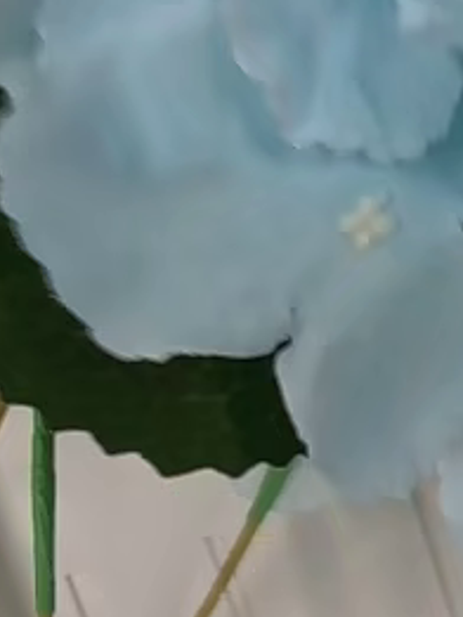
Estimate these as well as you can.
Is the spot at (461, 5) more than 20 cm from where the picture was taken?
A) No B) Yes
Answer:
A
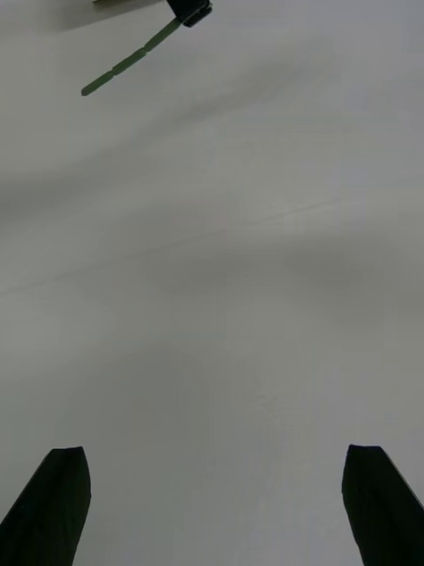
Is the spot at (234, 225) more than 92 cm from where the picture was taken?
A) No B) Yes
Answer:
A
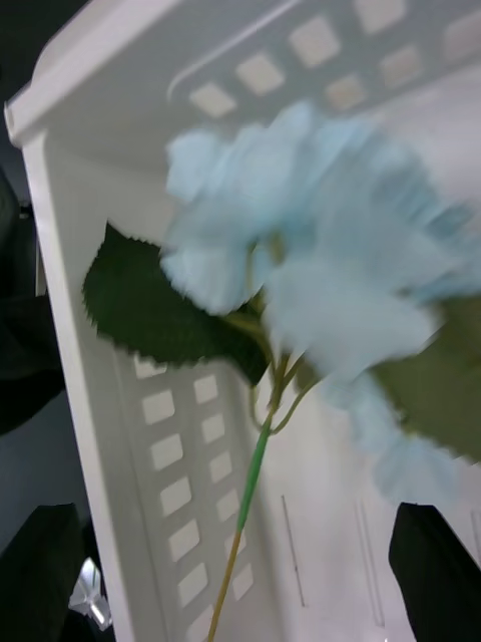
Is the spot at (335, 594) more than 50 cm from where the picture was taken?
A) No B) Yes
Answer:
A
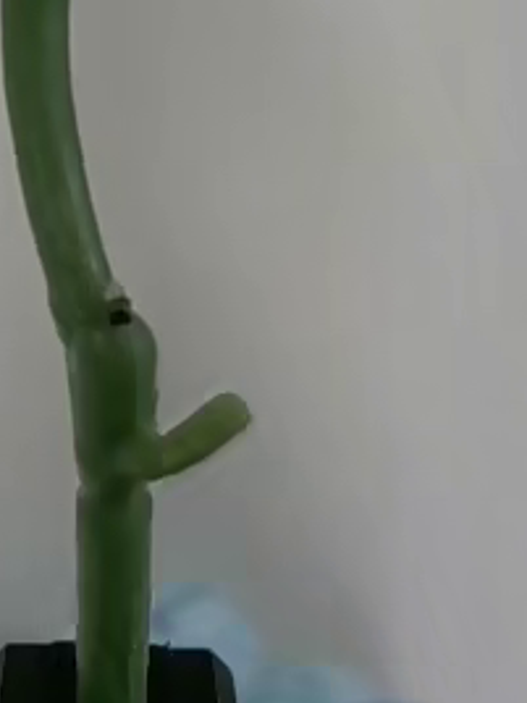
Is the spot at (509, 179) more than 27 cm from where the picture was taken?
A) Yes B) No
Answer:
A
